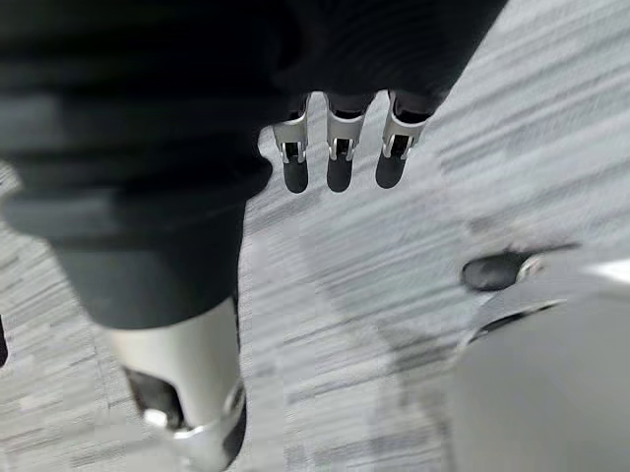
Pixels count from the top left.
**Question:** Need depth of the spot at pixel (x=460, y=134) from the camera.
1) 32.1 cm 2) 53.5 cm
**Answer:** 2) 53.5 cm

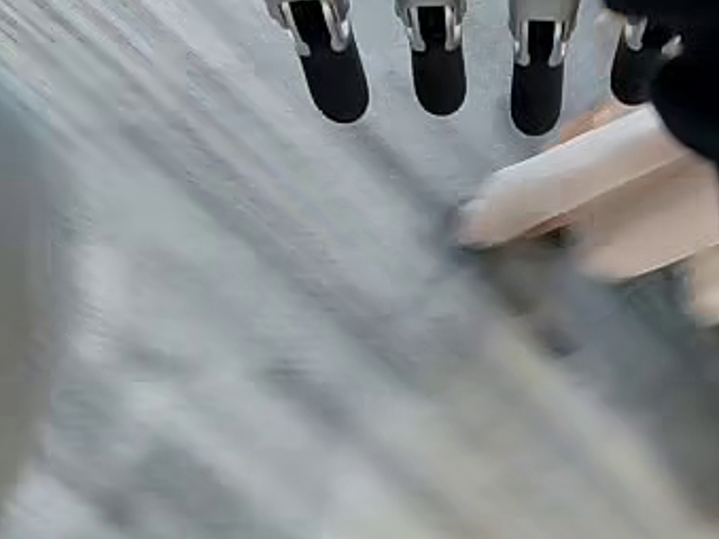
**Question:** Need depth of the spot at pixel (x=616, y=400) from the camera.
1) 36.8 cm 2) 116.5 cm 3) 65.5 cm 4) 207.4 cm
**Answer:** 3) 65.5 cm

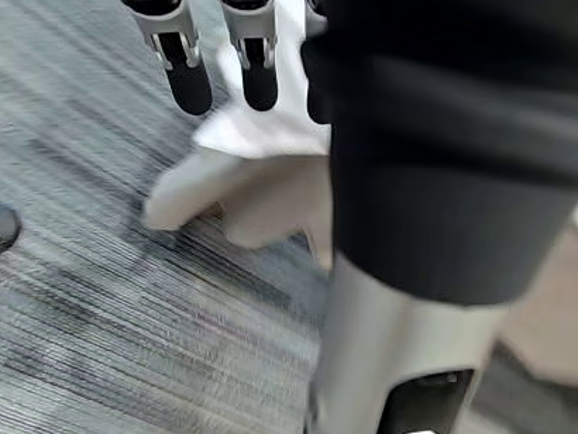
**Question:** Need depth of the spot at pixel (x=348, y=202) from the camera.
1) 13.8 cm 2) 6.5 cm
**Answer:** 2) 6.5 cm

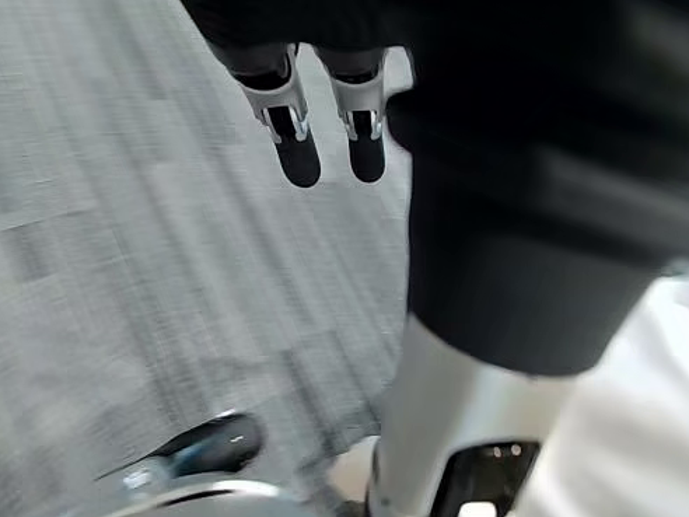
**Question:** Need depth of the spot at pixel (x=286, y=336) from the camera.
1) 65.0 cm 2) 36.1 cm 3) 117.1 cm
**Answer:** 1) 65.0 cm

